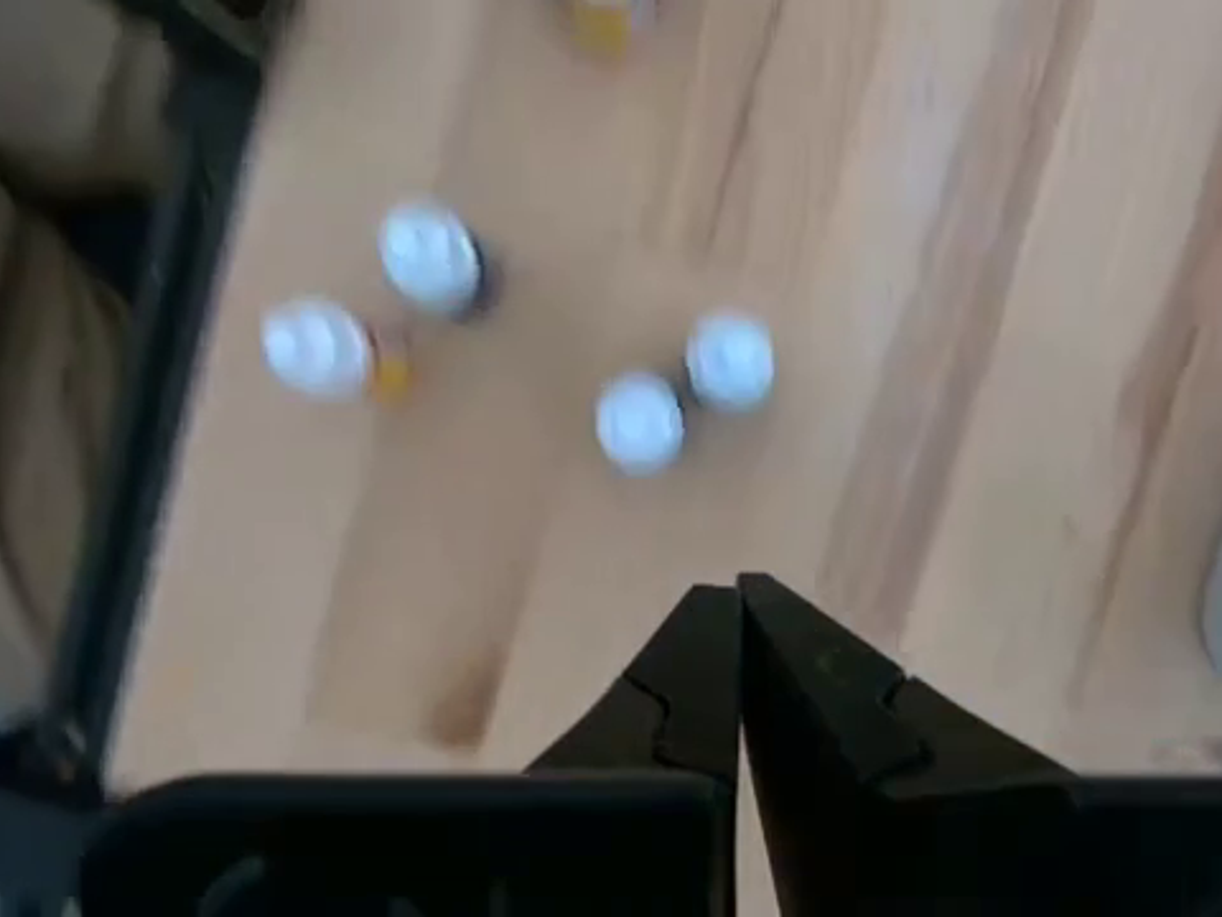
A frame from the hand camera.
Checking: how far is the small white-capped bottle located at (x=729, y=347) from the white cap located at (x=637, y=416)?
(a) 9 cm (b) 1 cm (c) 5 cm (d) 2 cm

(d)

